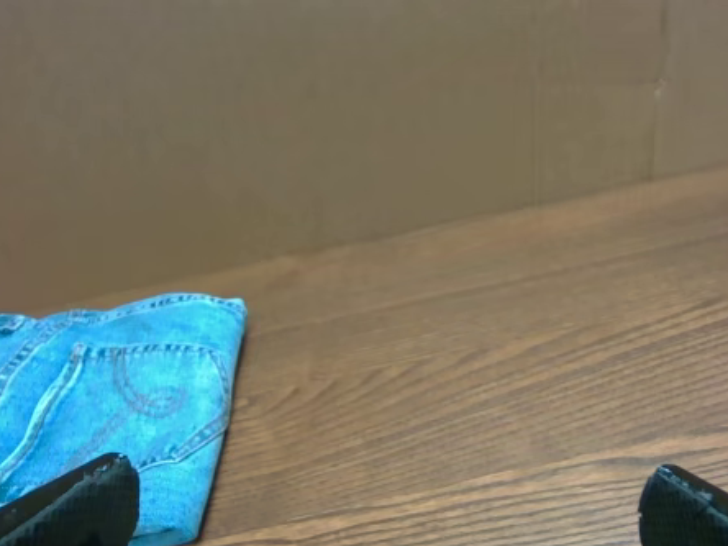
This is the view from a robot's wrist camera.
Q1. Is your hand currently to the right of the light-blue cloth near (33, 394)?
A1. Yes

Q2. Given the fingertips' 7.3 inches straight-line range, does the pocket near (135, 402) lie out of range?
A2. Yes

